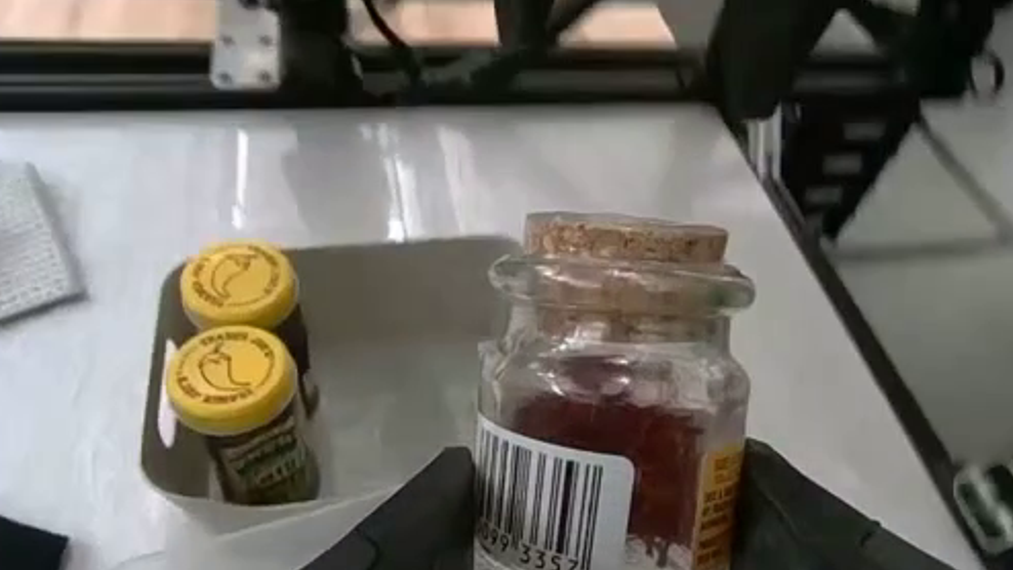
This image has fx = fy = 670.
The photo shows the yellow-topped jar located at [232, 390], relative to the small cork-topped jar located at [616, 384], on the left.
Pushing the small cork-topped jar located at [616, 384] to the yellow-topped jar located at [232, 390] moves it, in depth from the camera, farther
